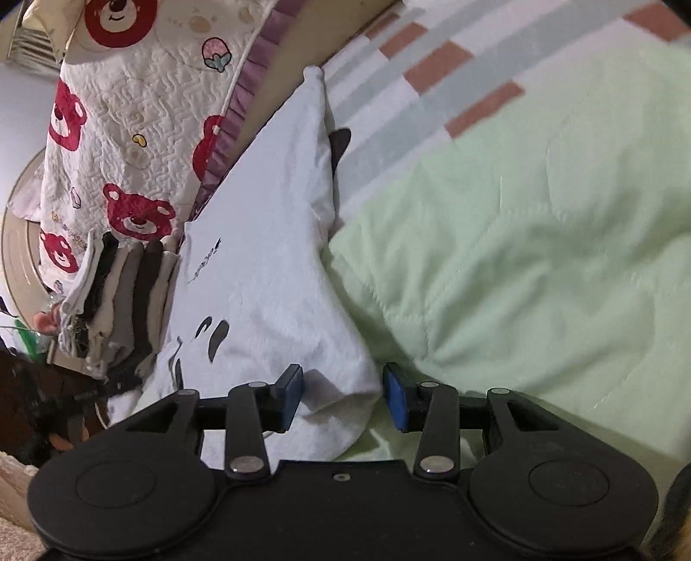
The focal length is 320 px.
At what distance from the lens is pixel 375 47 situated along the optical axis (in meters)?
0.35

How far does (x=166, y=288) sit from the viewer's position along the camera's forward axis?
0.77 metres

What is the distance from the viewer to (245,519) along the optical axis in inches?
1.69

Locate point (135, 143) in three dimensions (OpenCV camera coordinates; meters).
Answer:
(-0.491, -0.372, 0.579)

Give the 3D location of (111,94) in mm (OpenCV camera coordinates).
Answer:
(-510, -453, 459)

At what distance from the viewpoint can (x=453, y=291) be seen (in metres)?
0.13

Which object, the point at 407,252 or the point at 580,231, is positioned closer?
the point at 580,231

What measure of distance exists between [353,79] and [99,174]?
0.71m

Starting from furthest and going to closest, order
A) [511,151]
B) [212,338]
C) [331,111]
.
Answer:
[331,111] > [212,338] > [511,151]

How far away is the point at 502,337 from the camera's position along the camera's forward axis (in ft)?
0.37

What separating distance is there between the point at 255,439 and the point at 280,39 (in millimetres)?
642

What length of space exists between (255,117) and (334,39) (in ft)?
0.77

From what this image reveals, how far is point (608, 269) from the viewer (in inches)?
3.20

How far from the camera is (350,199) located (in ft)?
0.87

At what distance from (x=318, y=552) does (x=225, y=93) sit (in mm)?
713

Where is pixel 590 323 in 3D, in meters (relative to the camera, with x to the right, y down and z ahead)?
(0.085, 0.009, 0.085)

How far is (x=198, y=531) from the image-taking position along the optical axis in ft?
0.13

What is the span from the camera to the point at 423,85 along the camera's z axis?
0.24 metres

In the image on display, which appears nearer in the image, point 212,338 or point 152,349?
point 212,338

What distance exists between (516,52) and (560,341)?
232mm

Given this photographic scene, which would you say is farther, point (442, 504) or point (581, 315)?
point (581, 315)

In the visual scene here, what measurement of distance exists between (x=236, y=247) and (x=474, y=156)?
1.160 ft

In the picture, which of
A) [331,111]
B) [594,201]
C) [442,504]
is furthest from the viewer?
[331,111]
